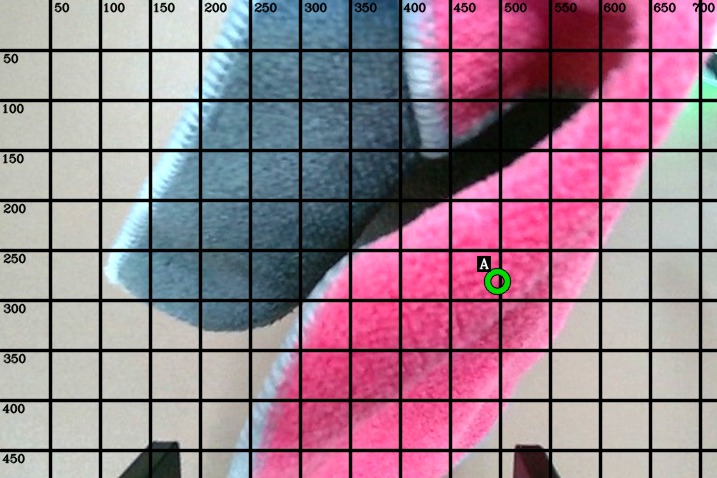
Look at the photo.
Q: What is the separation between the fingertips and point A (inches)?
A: 3.8 in
